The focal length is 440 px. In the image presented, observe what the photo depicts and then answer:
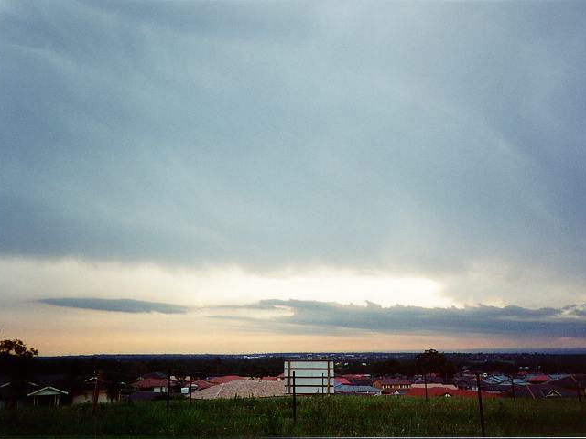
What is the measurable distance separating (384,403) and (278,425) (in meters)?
7.41

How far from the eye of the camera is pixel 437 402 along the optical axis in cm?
1876

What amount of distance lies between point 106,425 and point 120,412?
1.74 m

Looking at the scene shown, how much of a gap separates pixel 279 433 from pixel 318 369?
10.9 m

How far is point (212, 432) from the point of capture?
12758 millimetres

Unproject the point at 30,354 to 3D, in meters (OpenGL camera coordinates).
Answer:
(-24.85, -12.93, -42.02)

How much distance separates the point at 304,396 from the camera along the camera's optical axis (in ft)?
73.9

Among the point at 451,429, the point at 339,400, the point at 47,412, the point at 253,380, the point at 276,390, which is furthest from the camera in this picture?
the point at 253,380

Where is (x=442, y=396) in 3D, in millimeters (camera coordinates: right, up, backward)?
(8033, -9565, -23370)

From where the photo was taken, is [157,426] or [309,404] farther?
[309,404]

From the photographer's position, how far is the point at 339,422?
1341 cm

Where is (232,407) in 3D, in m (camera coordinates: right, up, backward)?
(-2.32, -7.25, -16.82)

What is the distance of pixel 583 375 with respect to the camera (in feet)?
105

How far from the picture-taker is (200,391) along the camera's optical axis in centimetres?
3594

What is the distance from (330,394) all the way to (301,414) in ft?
31.2

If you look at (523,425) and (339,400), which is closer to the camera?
(523,425)

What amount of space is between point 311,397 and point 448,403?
644cm

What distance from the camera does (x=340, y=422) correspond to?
13.4 metres

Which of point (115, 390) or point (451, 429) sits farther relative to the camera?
point (115, 390)

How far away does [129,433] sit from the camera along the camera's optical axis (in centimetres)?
1304

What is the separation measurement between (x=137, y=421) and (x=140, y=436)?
3.87ft

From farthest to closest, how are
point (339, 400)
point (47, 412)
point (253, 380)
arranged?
point (253, 380) > point (339, 400) > point (47, 412)

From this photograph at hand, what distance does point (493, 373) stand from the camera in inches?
2593
